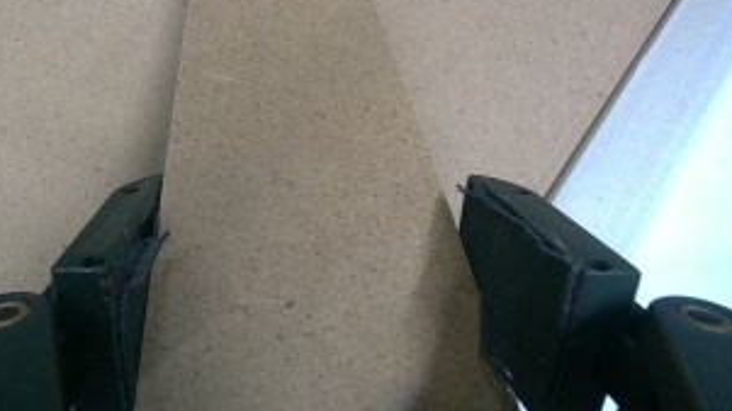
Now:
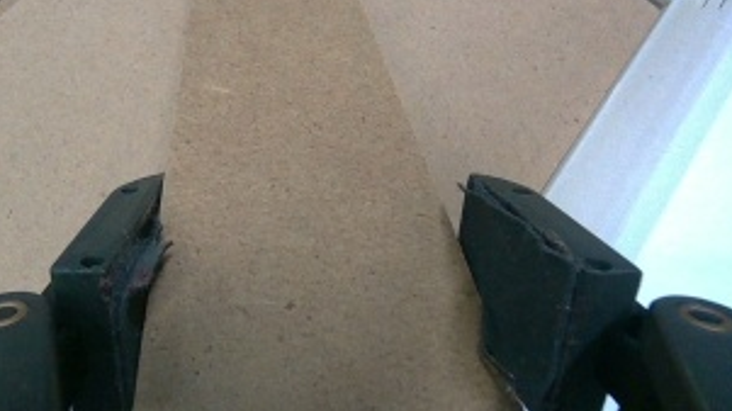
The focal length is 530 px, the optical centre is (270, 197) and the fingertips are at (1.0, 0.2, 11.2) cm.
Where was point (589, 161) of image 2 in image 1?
[617, 136]
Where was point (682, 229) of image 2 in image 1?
[693, 219]
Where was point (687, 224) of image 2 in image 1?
[698, 214]
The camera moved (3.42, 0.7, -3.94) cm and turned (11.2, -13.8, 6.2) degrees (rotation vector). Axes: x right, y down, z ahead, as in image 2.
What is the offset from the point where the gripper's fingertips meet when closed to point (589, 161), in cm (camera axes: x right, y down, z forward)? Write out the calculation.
Match in image 1: (617, 136)
Lens distortion: small
Corrected for the turn = (617, 136) rotated by (-11.2, 13.8, -6.2) degrees = (827, 185)
Disparity in x = 827 − 589 = 238 px
Pixels from centre = 827 − 270 = 557 px
Depth = (focal length × move right − pixels from centre × move ahead) ÷ disparity = (530 × 3.42 − 557 × (-3.94)) ÷ 238 = (1812.6 − (-2194.58)) ÷ 238 = 4007.18 ÷ 238 = 16.8 cm
Right of the camera = (x − centre x) × depth ÷ focal length = (589 − 270) × 16.8 ÷ 530 = 10.1 cm
Down from the camera = (y − centre y) × depth ÷ focal length = (161 − 197) × 16.8 ÷ 530 = -1.1 cm
Offset = (right, down, depth) − fingertips = (10.1, -1.1, 16.8) − (1.0, 0.2, 11.2) = (9.1, -1.3, 5.6) cm
Between the fingers? no
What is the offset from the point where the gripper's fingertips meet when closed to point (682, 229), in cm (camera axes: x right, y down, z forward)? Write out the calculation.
Match in image 1: (693, 219)
Lens distortion: small
Corrected for the turn = (693, 219) rotated by (-11.2, 13.8, -6.2) degrees = (979, 278)
Disparity in x = 979 − 682 = 297 px
Pixels from centre = 979 − 270 = 709 px
Depth = (focal length × move right − pixels from centre × move ahead) ÷ disparity = (530 × 3.42 − 709 × (-3.94)) ÷ 297 = (1812.6 − (-2793.46)) ÷ 297 = 4606.06 ÷ 297 = 15.5 cm
Right of the camera ≈ 12.2 cm
Down from the camera ≈ 1.0 cm
Offset = (right, down, depth) − fingertips = (12.2, 1.0, 15.5) − (1.0, 0.2, 11.2) = (11.2, 0.8, 4.3) cm
Between the fingers? no
